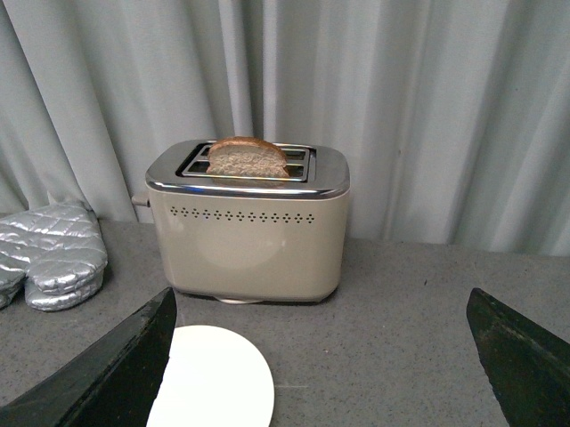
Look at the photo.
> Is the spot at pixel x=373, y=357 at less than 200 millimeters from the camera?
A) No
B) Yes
A)
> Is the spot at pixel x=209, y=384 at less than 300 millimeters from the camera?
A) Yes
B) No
B)
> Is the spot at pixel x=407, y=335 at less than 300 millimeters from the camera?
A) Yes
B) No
B)
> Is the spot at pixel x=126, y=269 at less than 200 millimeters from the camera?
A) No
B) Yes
A)
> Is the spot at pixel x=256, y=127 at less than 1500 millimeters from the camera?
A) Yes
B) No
A)
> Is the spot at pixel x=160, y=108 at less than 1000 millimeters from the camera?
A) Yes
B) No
A)
